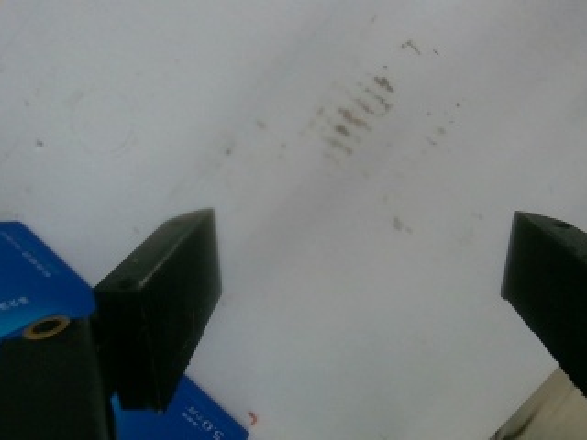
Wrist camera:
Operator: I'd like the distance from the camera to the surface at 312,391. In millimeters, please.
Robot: 304 millimeters.
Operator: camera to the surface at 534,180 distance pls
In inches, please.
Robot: 10.9 inches.
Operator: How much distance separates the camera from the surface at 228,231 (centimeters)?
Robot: 30.6 centimeters.
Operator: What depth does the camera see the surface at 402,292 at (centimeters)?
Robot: 29.3 centimeters.
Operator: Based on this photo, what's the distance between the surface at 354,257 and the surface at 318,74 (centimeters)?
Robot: 13.8 centimeters.
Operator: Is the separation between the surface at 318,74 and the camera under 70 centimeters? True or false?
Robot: True.
